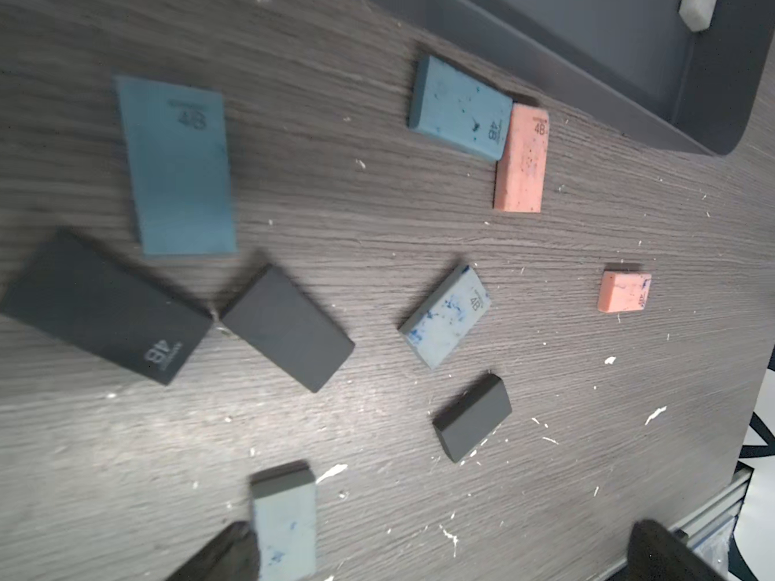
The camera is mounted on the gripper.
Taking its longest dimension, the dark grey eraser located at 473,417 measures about 5 cm.
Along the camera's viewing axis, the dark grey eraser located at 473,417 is 21 cm out.
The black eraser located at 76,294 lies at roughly 11 cm from the camera.
